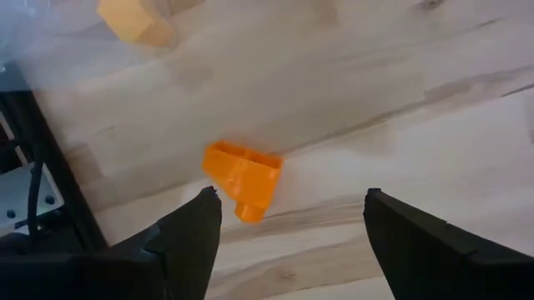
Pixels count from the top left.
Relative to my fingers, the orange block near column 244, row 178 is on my left.
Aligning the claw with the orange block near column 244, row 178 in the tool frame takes 31 mm to the left and 40 mm down.
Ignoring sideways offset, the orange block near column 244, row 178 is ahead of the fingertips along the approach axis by 103 mm.
